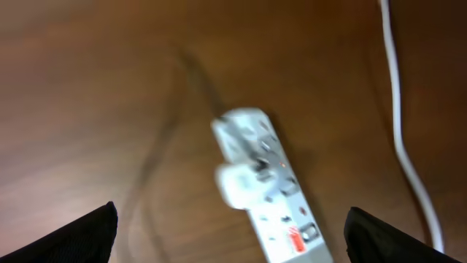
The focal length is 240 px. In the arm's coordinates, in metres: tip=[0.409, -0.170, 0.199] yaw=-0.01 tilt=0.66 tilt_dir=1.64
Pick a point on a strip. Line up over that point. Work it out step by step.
Strip: at (281, 212)
Spot straight below the gripper: (241, 198)
Error right in the image ≈ 0.044 m
Error up in the image ≈ -0.017 m
Image right, in the arm's axes = (cos(yaw), sin(yaw)) = (cos(-0.01), sin(-0.01)) = (1.000, -0.010)
Image up, in the arm's axes = (-sin(yaw), cos(yaw)) = (0.010, 1.000)
Move = error right × image right + error up × image up = 0.044 × (1.000, -0.010) + (-0.017) × (0.010, 1.000) = (0.044, -0.017) m
New position = tip + move = (0.409, -0.170) + (0.044, -0.017) = (0.453, -0.187) m
Distance to move = √(0.044² + (-0.017)²) = 0.047 m
Lined up already (within 0.02 m)? 0.047 ≥ 0.02, so no
